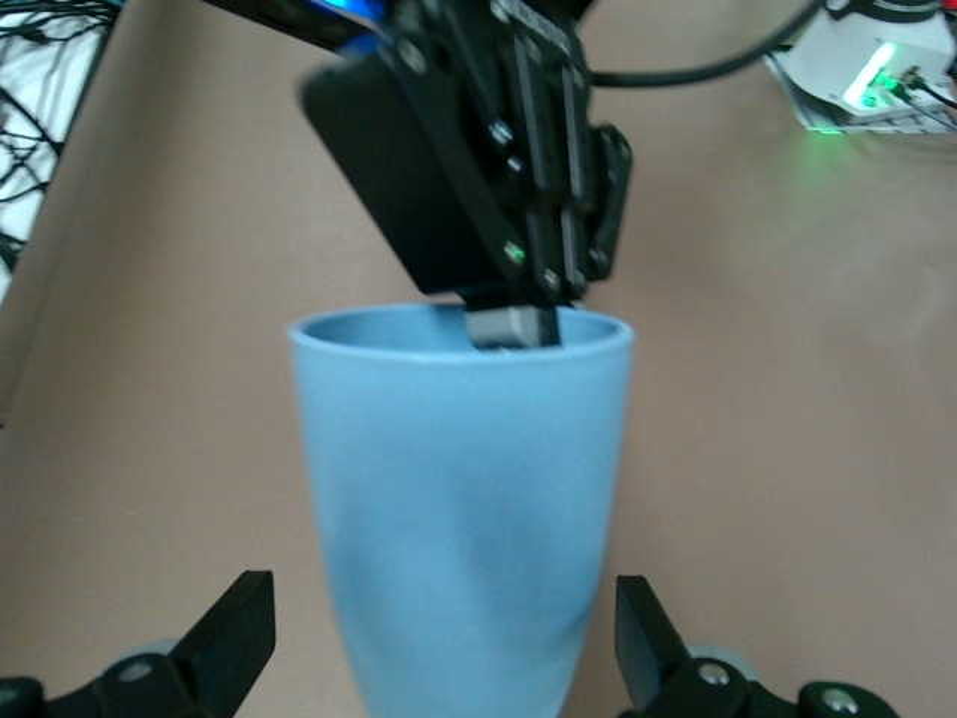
Is the arm lined up on the light-blue cup at <464, 462>, give or take 5 cm? (Y/N)

Y.

Advance the TCP 3 cm along its approach direction: would it remain short of the light-blue cup at <464, 462>? (Y/N)

N.

